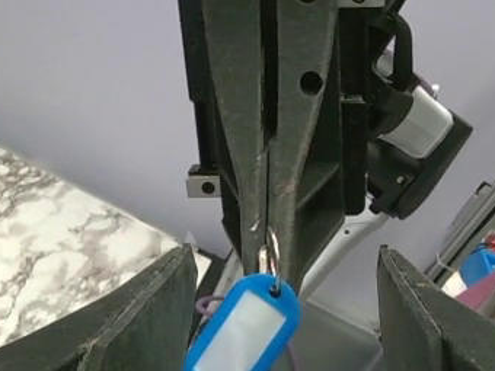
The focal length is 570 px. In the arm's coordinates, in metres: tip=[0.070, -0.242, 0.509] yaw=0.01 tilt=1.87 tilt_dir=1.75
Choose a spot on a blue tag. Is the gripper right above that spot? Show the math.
Blue tag: pixel (236, 348)
Where the gripper would land: (243, 329)
Offset right in the picture ≈ 0.000 m
Offset up in the picture ≈ -0.002 m
Picture right, in the arm's axes = (cos(yaw), sin(yaw)) = (cos(0.01), sin(0.01)) = (1.000, 0.010)
Picture up, in the arm's axes = (-sin(yaw), cos(yaw)) = (-0.010, 1.000)
Move = offset right × picture right + offset up × picture up = 0.000 × (1.000, 0.010) + (-0.002) × (-0.010, 1.000) = (0.000, -0.002) m
Target = tip + move = (0.070, -0.242) + (0.000, -0.002) = (0.070, -0.244) m
Length of the move = √(0.000² + (-0.002)²) = 0.002 m
Lined up (within 0.02 m)? 0.002 < 0.02, so yes
